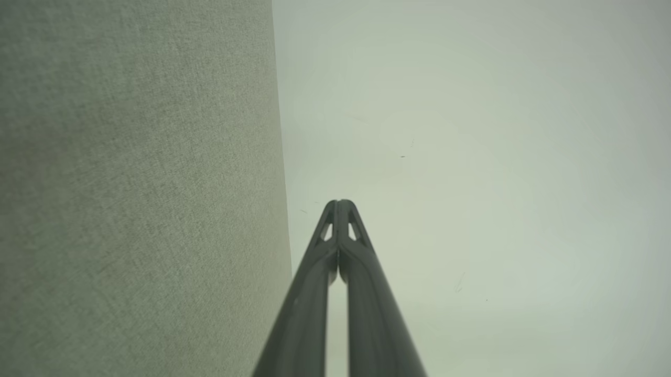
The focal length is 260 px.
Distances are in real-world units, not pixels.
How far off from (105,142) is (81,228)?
3.6 cm

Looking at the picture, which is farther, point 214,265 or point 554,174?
point 554,174

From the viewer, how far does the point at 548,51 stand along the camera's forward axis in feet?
1.437

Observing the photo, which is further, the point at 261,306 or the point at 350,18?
the point at 350,18

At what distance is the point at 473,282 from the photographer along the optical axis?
700mm

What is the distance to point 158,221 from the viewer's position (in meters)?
0.135

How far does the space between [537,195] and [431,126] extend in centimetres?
29.6

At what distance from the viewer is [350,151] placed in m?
0.594

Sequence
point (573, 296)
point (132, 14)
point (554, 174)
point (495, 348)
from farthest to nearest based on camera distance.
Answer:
point (495, 348)
point (573, 296)
point (554, 174)
point (132, 14)

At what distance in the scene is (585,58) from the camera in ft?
1.418

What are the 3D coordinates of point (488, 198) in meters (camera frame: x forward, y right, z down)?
(0.586, 0.360, 0.040)

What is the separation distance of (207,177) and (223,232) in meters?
0.054

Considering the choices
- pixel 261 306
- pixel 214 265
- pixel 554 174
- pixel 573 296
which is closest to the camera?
pixel 214 265

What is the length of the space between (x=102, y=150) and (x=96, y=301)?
67 millimetres

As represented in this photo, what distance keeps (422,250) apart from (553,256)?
1.072 feet

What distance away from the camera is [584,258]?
24.22 inches

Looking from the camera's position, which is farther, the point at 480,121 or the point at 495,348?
the point at 495,348

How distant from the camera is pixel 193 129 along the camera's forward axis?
155 millimetres

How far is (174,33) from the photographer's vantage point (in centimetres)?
12.9

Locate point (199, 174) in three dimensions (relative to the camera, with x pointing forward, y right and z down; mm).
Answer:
(167, -88, -4)

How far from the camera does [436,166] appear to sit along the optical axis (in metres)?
0.579

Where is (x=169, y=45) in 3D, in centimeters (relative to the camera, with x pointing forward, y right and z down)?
(12.7, -8.4, -7.0)

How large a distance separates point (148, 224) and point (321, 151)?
1.600 ft
